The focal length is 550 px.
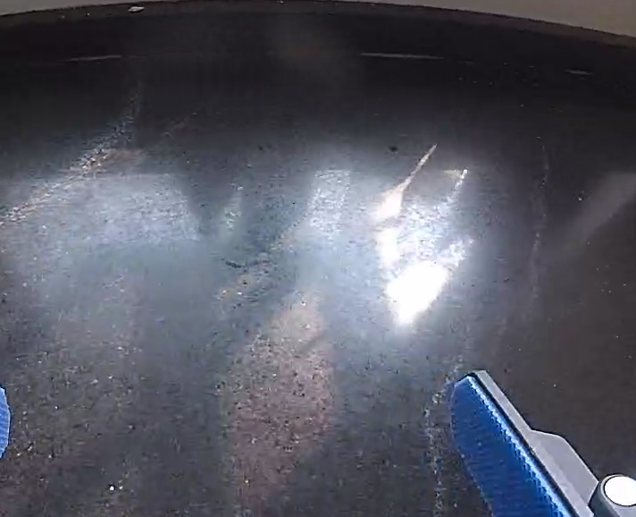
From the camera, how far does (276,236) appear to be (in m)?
0.331

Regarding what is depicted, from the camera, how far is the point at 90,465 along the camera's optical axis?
243 mm

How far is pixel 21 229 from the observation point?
30.6 centimetres

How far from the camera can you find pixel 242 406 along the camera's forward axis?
274 millimetres

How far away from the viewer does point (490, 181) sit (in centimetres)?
38.4

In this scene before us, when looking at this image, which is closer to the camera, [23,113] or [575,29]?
[23,113]

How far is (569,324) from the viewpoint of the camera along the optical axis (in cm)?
33.0

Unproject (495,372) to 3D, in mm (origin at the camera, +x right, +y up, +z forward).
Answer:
(105, -66, 305)

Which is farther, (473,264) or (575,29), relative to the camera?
(575,29)

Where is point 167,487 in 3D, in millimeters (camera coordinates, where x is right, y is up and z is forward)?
(-70, -113, 245)

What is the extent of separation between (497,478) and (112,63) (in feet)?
1.345

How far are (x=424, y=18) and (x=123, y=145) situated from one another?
26.3cm

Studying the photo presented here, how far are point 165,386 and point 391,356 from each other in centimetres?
12.3

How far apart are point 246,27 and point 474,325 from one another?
0.279m

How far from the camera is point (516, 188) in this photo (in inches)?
15.15

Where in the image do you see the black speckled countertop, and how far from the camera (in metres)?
[222,271], 0.313 metres

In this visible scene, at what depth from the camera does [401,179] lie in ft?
1.220

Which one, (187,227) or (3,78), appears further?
(3,78)
